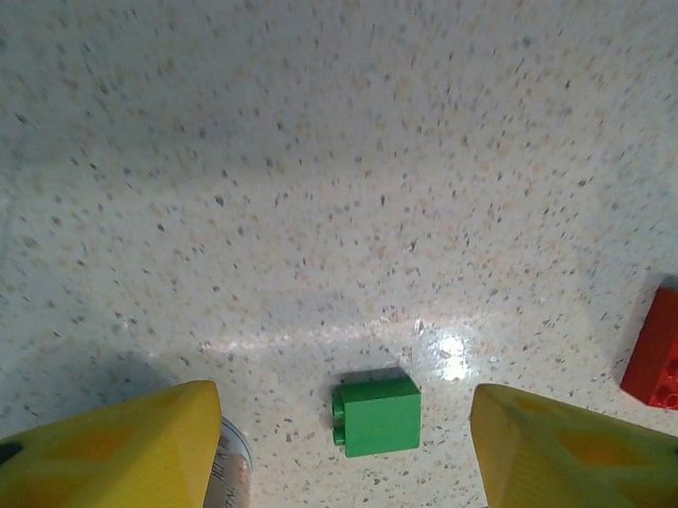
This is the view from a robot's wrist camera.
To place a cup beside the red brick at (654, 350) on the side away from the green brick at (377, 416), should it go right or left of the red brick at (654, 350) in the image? right
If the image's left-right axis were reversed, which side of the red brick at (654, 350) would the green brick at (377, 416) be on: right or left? right
